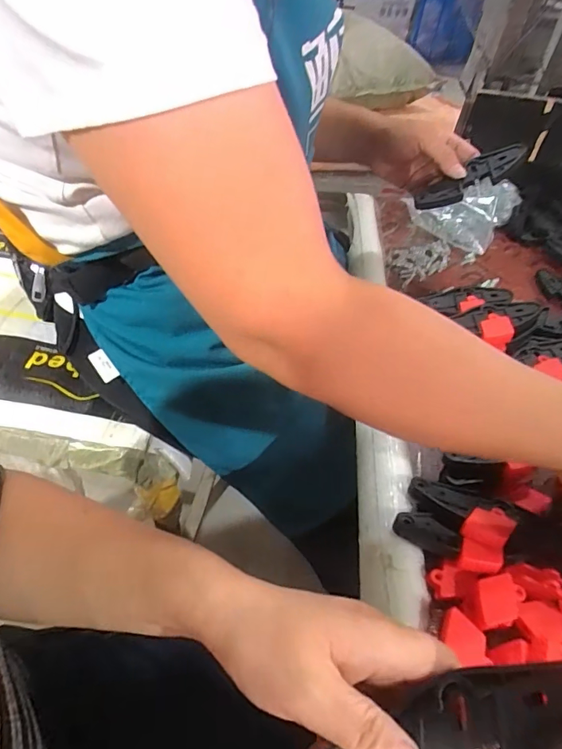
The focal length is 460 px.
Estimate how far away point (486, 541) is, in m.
0.338
